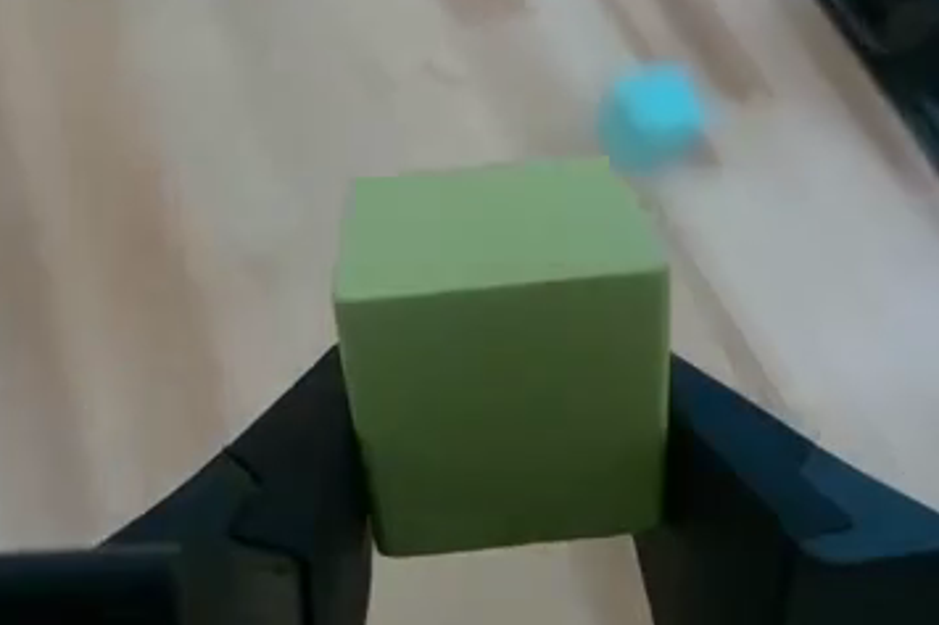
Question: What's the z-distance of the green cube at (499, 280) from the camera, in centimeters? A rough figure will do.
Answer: 8 centimeters

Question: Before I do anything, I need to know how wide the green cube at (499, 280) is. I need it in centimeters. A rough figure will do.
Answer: 3 centimeters

